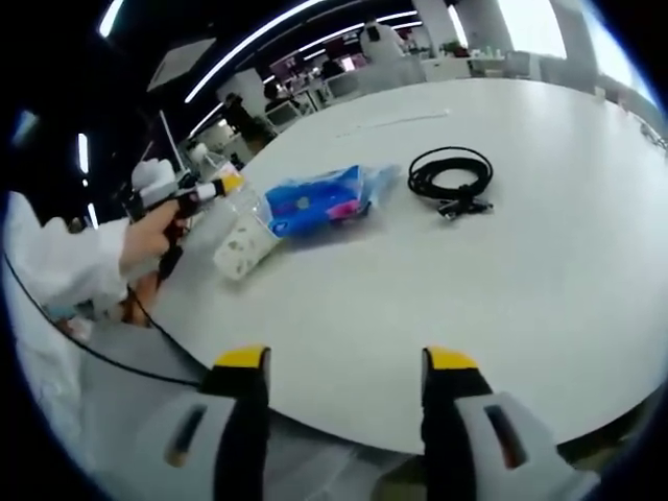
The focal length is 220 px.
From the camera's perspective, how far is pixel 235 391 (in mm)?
63

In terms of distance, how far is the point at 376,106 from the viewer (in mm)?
633

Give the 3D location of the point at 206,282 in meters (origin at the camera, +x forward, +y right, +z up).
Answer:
(0.323, -0.236, -0.050)

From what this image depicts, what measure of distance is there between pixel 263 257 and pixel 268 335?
12.5 centimetres

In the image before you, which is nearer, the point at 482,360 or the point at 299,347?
the point at 482,360

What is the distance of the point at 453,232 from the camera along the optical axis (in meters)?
0.191

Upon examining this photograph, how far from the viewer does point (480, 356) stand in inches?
4.55

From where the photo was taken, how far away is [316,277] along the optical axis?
0.227m

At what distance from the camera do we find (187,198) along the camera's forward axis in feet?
0.880

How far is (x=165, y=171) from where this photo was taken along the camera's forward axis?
24.0cm

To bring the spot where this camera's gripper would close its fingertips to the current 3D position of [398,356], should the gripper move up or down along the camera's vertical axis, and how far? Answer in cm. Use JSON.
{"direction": "down", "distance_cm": 1.9}

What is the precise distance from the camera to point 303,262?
0.250 meters

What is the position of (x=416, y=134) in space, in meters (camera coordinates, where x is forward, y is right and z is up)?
(0.365, 0.145, 0.233)

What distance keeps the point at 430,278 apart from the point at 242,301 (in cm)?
21.8

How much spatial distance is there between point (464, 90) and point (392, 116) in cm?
35.0

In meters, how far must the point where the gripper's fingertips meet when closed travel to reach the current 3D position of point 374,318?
0.045

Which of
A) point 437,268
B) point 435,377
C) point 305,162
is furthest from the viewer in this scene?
point 305,162

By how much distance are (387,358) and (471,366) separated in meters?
0.078

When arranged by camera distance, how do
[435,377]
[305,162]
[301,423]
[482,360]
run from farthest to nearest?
[305,162] → [301,423] → [482,360] → [435,377]

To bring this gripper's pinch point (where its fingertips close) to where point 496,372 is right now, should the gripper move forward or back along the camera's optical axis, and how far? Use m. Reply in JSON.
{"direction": "back", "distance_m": 0.025}

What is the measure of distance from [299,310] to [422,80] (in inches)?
55.55

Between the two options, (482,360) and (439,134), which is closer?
(482,360)

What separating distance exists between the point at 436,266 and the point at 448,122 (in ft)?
1.188

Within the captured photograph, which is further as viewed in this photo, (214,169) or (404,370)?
(214,169)

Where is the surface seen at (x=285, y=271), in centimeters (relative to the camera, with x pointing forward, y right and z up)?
(25.3, -6.8, -2.2)

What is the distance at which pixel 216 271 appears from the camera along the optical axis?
328 millimetres

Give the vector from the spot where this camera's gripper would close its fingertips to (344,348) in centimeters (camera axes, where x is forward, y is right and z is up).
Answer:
(3.6, -0.9, -2.1)
